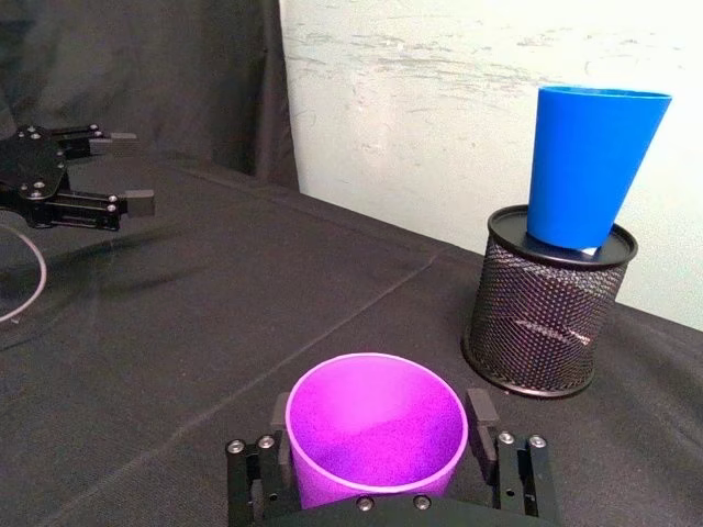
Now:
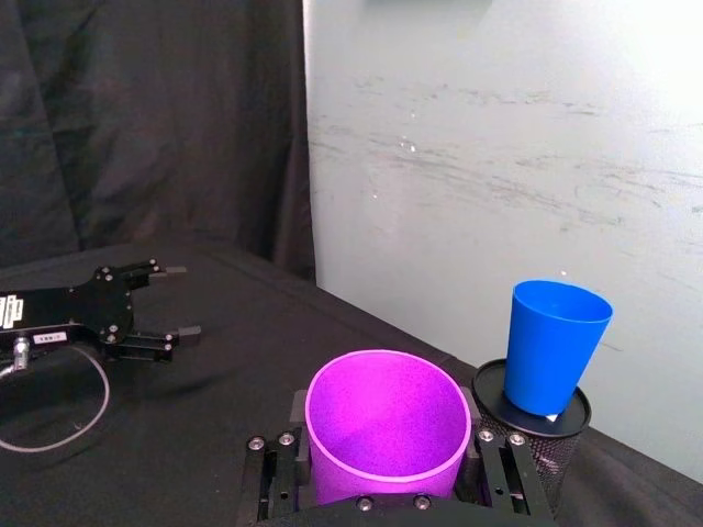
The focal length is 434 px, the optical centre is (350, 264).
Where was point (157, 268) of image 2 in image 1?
[100, 133]
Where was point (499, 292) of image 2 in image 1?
[499, 199]
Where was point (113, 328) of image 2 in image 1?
[39, 185]
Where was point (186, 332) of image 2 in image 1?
[134, 194]
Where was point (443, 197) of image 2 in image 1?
[435, 98]
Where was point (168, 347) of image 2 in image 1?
[112, 208]
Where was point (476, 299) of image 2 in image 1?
[474, 210]
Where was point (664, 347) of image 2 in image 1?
[683, 236]
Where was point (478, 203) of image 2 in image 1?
[474, 99]
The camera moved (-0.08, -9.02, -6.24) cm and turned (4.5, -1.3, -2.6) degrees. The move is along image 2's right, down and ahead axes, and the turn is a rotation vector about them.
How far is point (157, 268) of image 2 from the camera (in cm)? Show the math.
Same point in image 1: (100, 133)
Lens distortion: small
Without the rotation = (100, 133) rotated by (-4.5, 1.3, 2.6) degrees = (123, 160)
Parallax in y = 160 − 268 = -108 px
Pixels from centre = 160 − 264 = -104 px
Depth = (focal length × move down − pixels from centre × move ahead) ÷ parallax = (434 × (-9.02) − (-104) × (-6.24)) ÷ (-108) = (-3914.68 − 648.96) ÷ (-108) = -4563.64 ÷ (-108) = 42.3 cm
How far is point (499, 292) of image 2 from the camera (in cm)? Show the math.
Same point in image 1: (499, 199)
Lens distortion: small
Without the rotation = (499, 199) rotated by (-4.5, 1.3, 2.6) degrees = (511, 240)
Parallax in y = 240 − 292 = -52 px
Pixels from centre = 240 − 264 = -24 px
Depth = (focal length × move down − pixels from centre × move ahead) ÷ parallax = (434 × (-9.02) − (-24) × (-6.24)) ÷ (-52) = (-3914.68 − 149.76) ÷ (-52) = -4064.44 ÷ (-52) = 78.2 cm
